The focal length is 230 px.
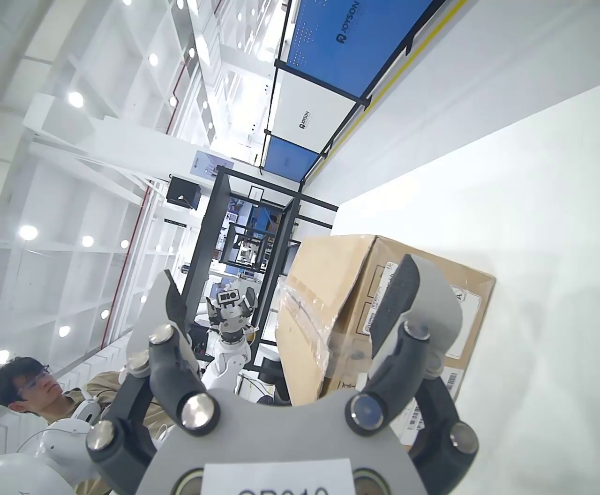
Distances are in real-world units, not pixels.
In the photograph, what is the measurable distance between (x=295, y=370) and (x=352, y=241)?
7.66 inches

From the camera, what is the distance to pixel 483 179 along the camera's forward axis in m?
0.30

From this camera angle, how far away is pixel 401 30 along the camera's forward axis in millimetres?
1752

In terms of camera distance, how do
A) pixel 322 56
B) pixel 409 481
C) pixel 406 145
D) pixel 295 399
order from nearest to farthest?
pixel 409 481 < pixel 295 399 < pixel 406 145 < pixel 322 56

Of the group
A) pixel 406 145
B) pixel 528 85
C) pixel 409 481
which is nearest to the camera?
pixel 409 481

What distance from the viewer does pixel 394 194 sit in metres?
0.51

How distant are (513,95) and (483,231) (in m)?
1.12

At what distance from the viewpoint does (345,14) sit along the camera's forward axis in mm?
1736

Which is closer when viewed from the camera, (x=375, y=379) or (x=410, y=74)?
(x=375, y=379)

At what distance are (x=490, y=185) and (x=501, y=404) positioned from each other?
25.7cm

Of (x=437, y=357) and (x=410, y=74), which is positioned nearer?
(x=437, y=357)

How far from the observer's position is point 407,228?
43.5cm

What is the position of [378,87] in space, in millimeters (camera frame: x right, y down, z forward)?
(951, -1825, 2463)

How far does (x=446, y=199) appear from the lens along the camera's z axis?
35.4 centimetres

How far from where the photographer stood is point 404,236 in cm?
43.7

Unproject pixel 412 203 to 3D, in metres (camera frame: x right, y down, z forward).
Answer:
(0.231, -0.086, 0.440)

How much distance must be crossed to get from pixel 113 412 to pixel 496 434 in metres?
0.32

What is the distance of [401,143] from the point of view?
5.499 feet

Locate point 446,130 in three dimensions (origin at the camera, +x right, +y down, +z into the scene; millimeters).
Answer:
(875, -677, 1240)

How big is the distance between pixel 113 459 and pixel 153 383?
2.3cm

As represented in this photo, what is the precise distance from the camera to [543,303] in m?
0.20

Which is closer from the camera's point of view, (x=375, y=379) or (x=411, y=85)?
(x=375, y=379)

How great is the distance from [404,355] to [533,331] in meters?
0.24
